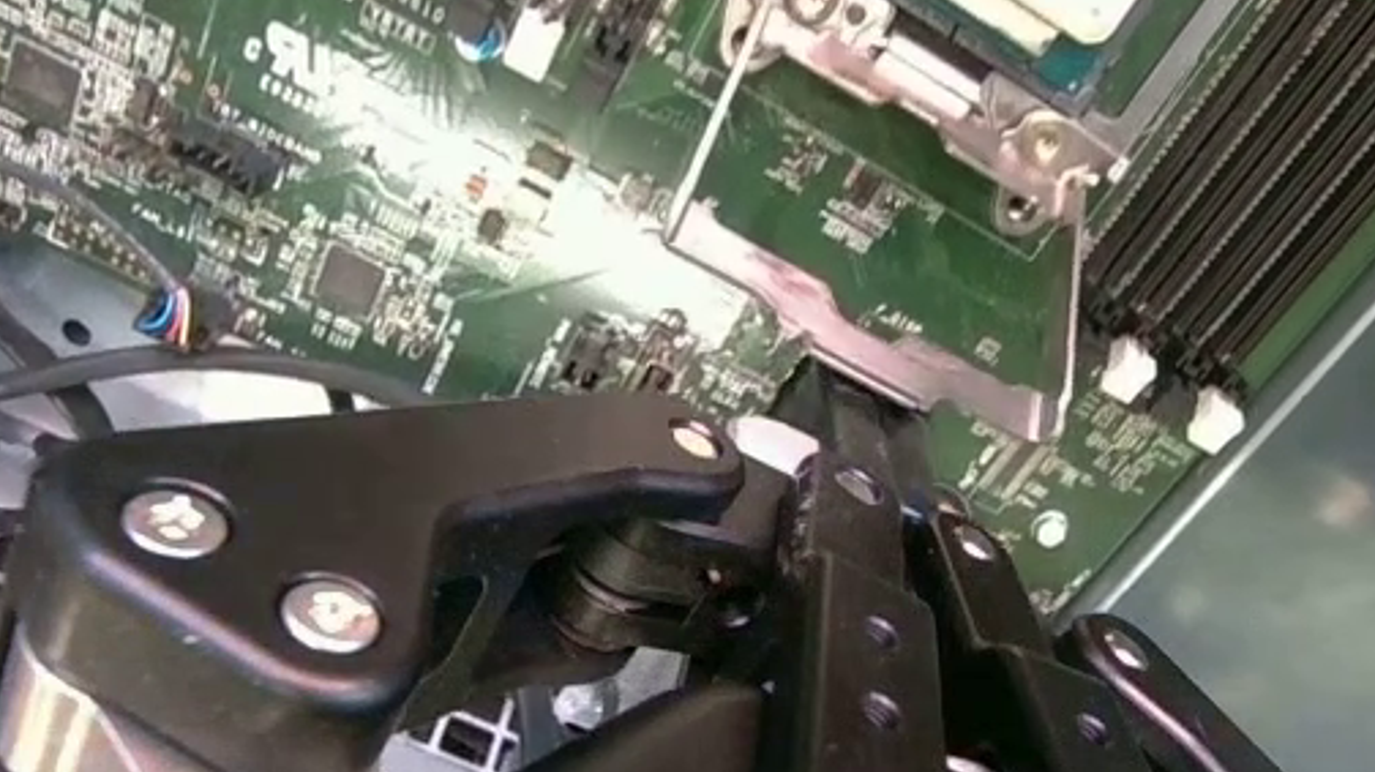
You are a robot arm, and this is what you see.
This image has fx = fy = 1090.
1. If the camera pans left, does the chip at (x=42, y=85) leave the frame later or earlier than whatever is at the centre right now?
Later
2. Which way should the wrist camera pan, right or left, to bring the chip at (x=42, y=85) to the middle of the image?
Left
